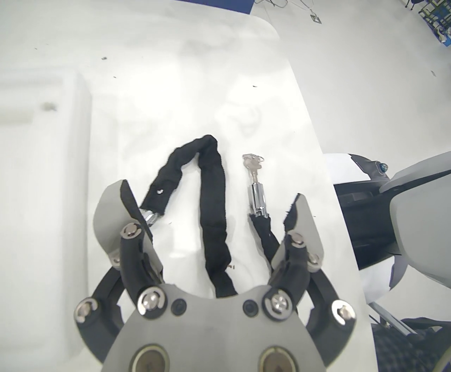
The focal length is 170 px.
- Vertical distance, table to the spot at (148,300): 146 millimeters.
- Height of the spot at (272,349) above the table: 163 millimeters.
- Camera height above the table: 216 millimeters.
